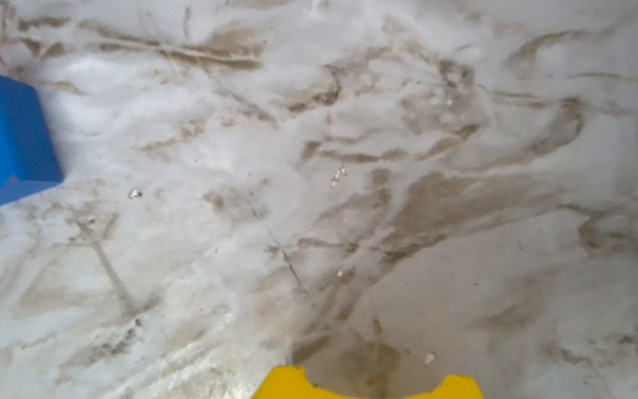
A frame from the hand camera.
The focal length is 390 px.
Depth comparison of the spot at x=590, y=335 and the spot at x=133, y=75: the farther is the spot at x=133, y=75.
A string stretched from the spot at x=340, y=188 to the spot at x=152, y=81 would measure 0.067 m.
Seen from the camera, the spot at x=285, y=375 lies at a depth of 0.110 m.
From the lens, the spot at x=278, y=75 is about 0.125 m away.
Going straight from the spot at x=278, y=75 to the spot at x=590, y=335 covers 0.120 m.
Measured from the camera, the spot at x=340, y=188 is 0.121 m away.
As the crow flies, the spot at x=133, y=75 to the spot at x=285, y=375 is 0.098 m.
From where the picture was taken, the spot at x=351, y=114 is about 0.121 m away.
